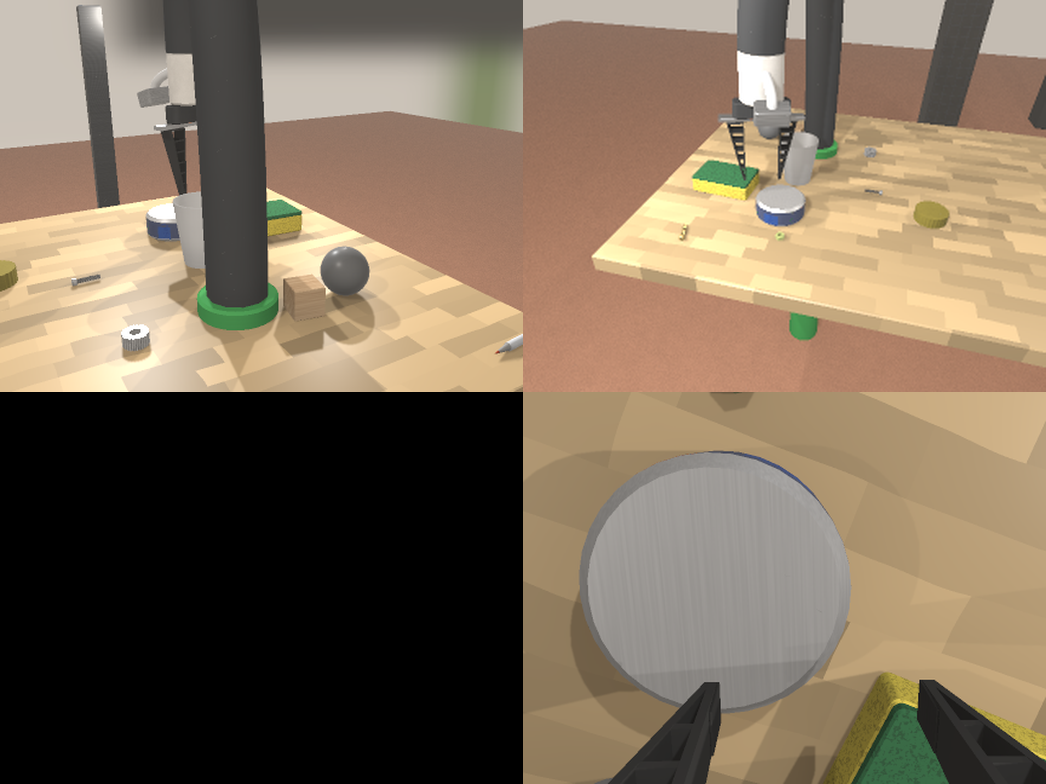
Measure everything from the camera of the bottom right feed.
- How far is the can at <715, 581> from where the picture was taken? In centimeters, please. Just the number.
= 16.0
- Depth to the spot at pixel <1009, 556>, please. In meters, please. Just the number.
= 0.195
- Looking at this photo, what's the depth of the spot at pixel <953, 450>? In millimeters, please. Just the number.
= 184
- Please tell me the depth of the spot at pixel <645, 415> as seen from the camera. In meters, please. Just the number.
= 0.180
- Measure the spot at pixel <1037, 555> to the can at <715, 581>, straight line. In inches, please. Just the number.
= 4.8
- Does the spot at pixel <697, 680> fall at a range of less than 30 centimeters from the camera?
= Yes.
